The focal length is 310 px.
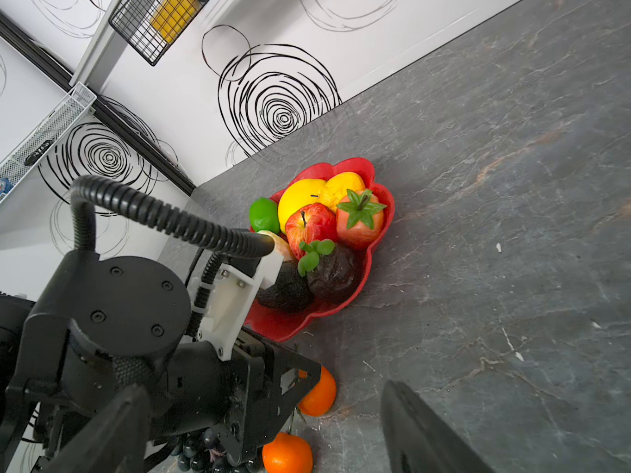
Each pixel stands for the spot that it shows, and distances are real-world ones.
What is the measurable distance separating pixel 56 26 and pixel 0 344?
0.869 m

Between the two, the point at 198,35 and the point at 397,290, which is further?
the point at 198,35

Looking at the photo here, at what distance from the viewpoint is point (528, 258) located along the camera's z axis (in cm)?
29.0

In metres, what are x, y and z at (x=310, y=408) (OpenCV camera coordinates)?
(-0.007, 0.147, 0.294)

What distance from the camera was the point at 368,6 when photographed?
1.809ft

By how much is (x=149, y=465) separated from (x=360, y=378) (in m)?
0.200

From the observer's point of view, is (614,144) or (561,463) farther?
(614,144)

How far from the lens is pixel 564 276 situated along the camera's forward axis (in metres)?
0.269

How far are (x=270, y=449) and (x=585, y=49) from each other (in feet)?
1.616

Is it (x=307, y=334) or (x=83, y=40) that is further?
(x=83, y=40)

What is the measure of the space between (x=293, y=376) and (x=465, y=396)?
13.2cm

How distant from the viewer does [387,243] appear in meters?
0.381

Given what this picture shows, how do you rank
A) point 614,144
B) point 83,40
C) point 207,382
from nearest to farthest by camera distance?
point 207,382 < point 614,144 < point 83,40

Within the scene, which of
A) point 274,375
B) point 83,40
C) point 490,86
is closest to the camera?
point 274,375

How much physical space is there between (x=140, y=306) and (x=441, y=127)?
0.418 metres

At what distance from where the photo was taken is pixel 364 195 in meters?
0.333

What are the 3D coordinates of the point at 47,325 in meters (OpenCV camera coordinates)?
(-0.117, 0.037, 0.120)

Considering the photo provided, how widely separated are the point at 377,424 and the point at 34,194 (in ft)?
2.787

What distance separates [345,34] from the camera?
59.1cm

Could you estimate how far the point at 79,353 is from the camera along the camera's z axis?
125 mm

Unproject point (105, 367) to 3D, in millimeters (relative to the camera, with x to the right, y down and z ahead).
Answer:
(-94, 55, 127)

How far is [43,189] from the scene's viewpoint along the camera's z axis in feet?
2.172

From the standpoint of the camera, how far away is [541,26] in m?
0.431
